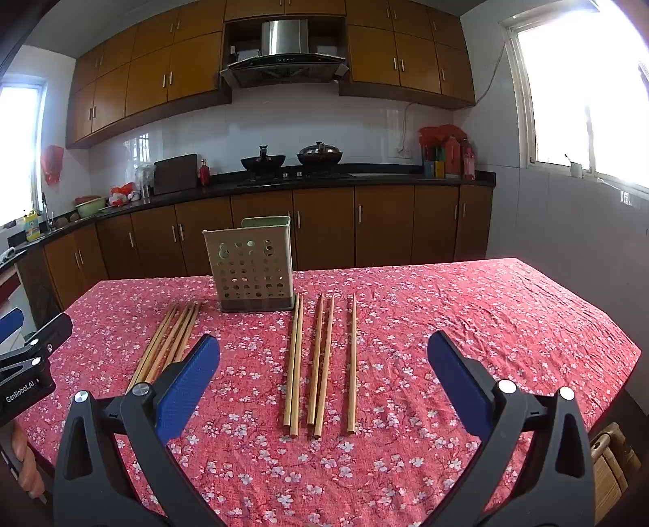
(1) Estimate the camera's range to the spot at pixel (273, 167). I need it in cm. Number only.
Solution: 155.6
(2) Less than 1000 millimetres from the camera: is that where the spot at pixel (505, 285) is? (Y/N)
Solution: Y
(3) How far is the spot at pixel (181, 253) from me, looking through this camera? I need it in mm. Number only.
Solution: 1453
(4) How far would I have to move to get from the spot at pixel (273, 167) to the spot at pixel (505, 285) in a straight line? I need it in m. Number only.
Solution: 1.497
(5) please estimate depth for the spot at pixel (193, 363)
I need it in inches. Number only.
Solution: 3.2
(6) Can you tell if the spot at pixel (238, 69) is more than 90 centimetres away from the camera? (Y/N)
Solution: Y
